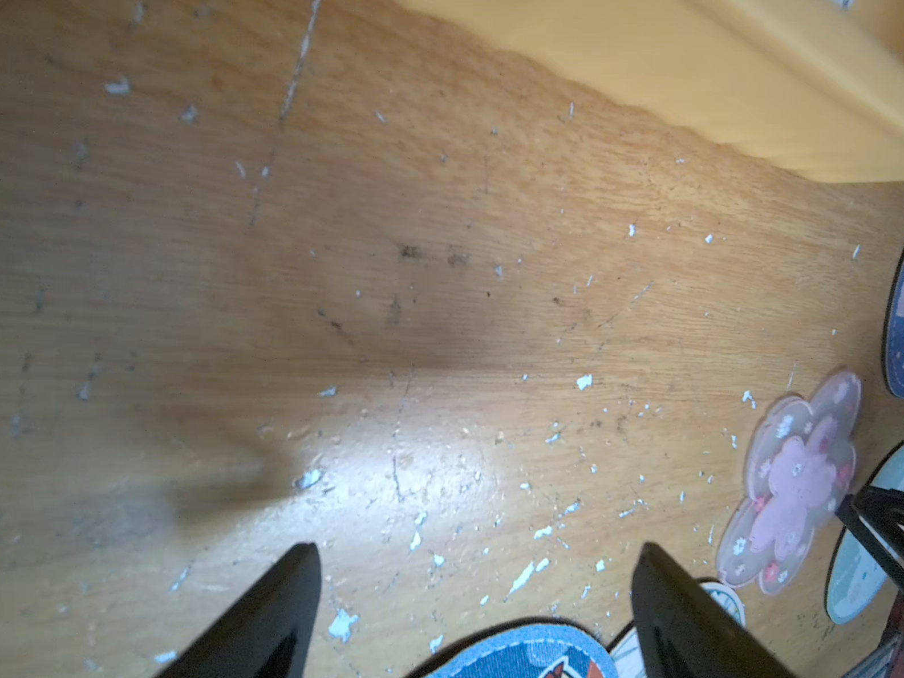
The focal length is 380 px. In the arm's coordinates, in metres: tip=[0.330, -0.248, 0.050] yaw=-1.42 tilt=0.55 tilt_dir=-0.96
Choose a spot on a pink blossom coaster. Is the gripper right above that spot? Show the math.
Pink blossom coaster: pixel (802, 459)
Where the gripper would land: (406, 481)
Error right in the picture ≈ 0.273 m
Error up in the picture ≈ -0.061 m, ignoring height (the point only appears above the landing spot because of the viewpoint)
Picture right, in the arm's axes = (cos(yaw), sin(yaw)) = (cos(-1.42), sin(-1.42)) = (0.150, -0.989)
Picture up, in the arm's axes = (-sin(yaw), cos(yaw)) = (0.989, 0.150)
Move = error right × picture right + error up × picture up = 0.273 × (0.150, -0.989) + (-0.061) × (0.989, 0.150) = (-0.019, -0.279) m
Target = tip + move = (0.330, -0.248) + (-0.019, -0.279) = (0.311, -0.527) m
Distance to move = √((-0.019)² + (-0.279)²) = 0.280 m
Lined up (within 0.02 m)? 0.280 ≥ 0.02, so no
